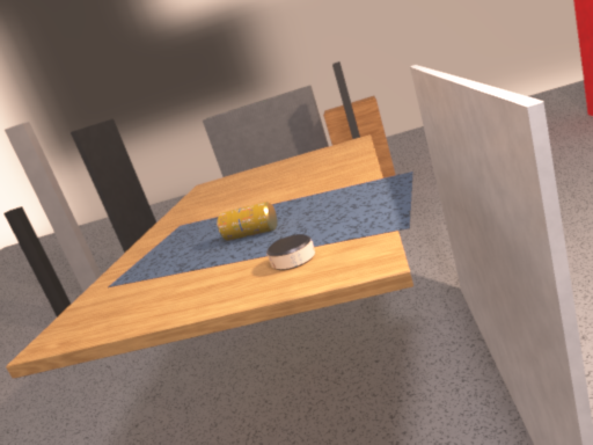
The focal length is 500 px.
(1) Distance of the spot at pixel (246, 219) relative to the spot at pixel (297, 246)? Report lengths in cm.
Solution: Roughly 24.5 centimeters.
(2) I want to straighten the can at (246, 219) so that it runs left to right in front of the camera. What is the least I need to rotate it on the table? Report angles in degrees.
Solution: Roughly 11 deg.
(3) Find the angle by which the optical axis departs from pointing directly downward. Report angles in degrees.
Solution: Roughly 73 deg.
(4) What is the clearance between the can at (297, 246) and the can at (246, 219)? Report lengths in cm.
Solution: Roughly 14.1 centimeters.
